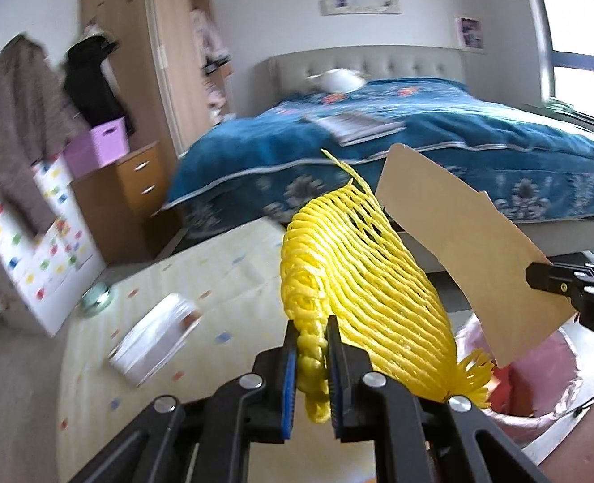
What's the z-distance of the white packet located at (155, 341) from the camera in meters? Roughly is fine.
0.28 m
Find the depth of the spot at pixel (225, 316). Use meters. Roughly is fine.
0.32 m
Does the camera see the spot at pixel (350, 194) from a shorter distance than the wooden drawer chest located at (124, 198)? Return a boolean.
True
